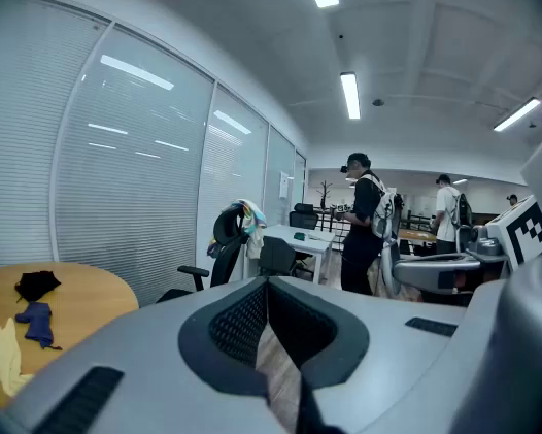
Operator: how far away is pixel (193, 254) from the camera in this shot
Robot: Approx. 1.33 m.
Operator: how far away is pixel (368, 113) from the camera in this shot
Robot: Approx. 3.01 m.
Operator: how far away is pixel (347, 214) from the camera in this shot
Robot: Approx. 1.34 m.
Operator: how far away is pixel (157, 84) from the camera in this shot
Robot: Approx. 0.74 m.
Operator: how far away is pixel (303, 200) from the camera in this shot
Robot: Approx. 3.95 m.
